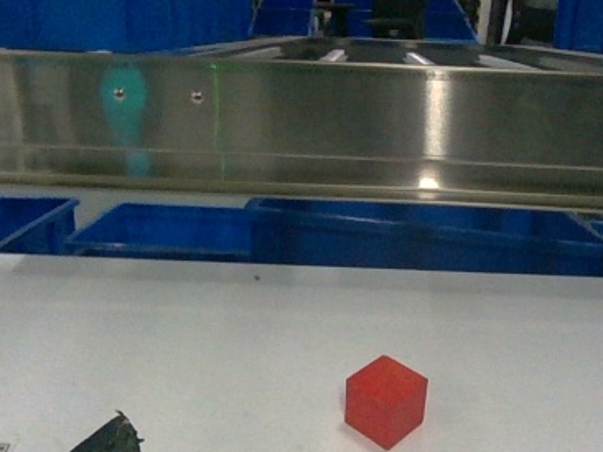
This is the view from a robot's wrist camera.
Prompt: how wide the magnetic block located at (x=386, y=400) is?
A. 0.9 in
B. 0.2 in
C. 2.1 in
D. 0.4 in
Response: C

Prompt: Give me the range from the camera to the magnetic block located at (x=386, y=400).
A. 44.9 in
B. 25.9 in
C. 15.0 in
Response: C

